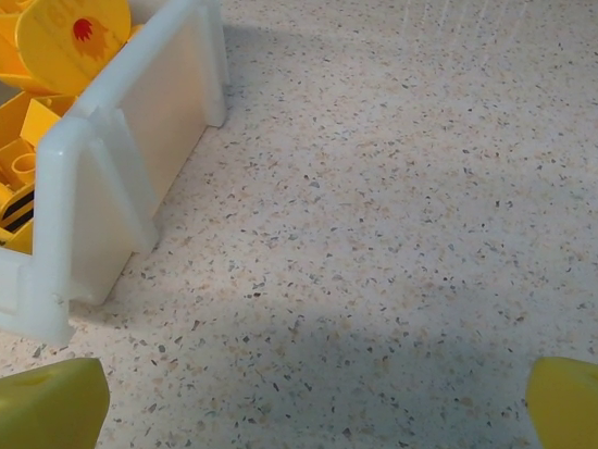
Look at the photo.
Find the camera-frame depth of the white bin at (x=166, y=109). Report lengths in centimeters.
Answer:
I'd estimate 18.6 cm.
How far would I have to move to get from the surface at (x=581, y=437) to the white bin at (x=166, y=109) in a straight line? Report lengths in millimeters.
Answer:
It comes to 179 mm.
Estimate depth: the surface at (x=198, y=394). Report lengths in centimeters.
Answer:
Maybe 15.8 cm.
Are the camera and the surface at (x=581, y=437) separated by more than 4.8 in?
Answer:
No
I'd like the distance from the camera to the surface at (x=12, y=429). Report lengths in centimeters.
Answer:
It's roughly 6.7 cm from the lens.
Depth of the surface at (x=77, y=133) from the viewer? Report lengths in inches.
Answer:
It's about 5.1 in away.
